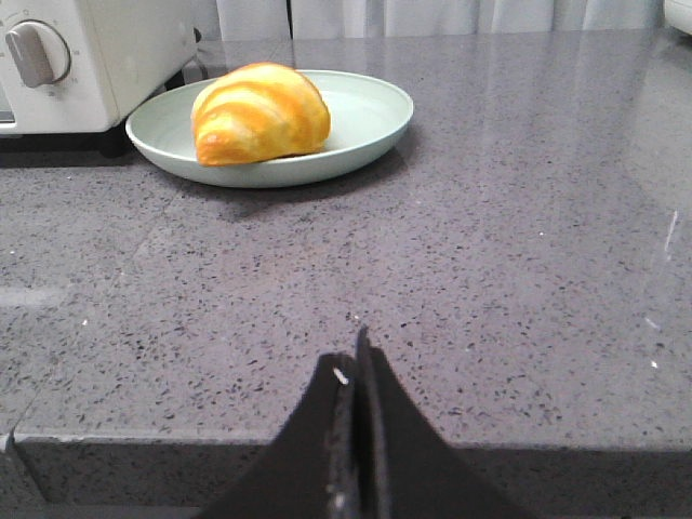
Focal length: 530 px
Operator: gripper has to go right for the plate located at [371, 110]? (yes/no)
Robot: yes
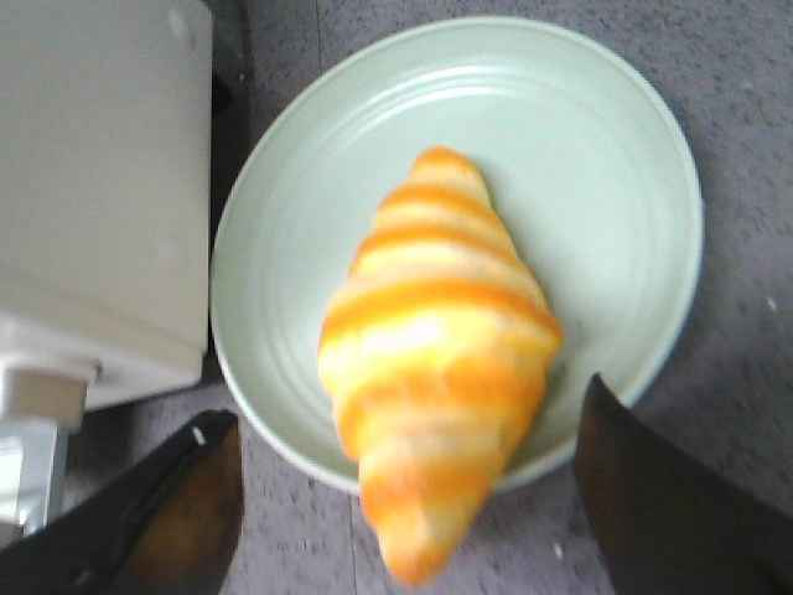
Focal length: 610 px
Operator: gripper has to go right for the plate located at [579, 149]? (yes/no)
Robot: yes
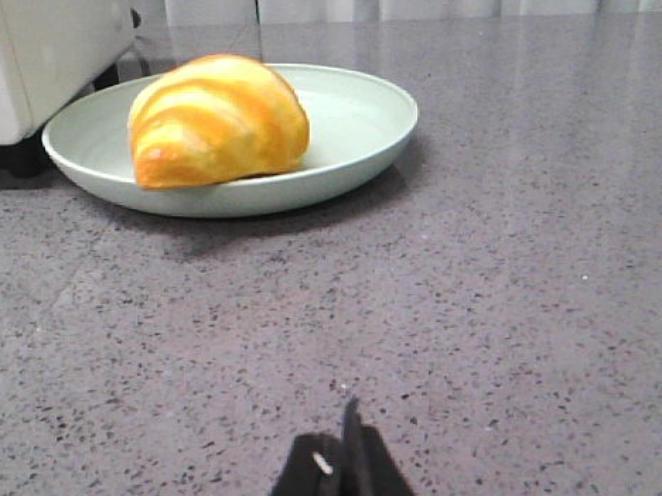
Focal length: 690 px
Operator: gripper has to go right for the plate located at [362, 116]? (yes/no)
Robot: yes
